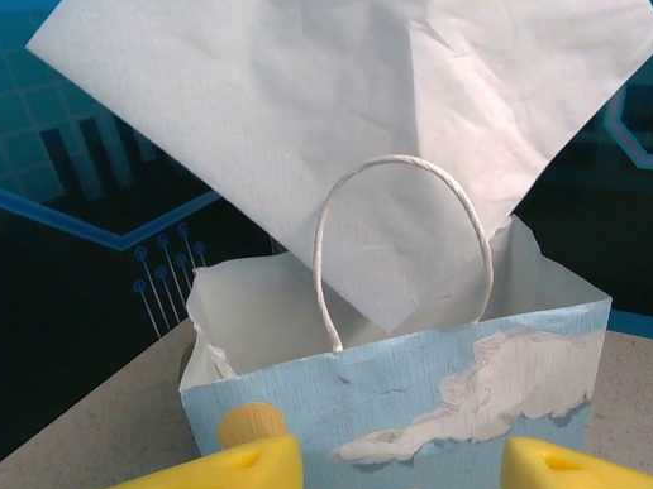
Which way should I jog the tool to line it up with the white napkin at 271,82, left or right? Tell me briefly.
Left!
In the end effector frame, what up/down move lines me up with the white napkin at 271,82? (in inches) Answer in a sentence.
Go 2 inches up.
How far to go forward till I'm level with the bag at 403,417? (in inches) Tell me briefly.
5 inches.
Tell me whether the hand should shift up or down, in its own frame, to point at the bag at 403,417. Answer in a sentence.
Move the gripper down.
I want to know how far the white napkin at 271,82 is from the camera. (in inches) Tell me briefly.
8 inches or so.
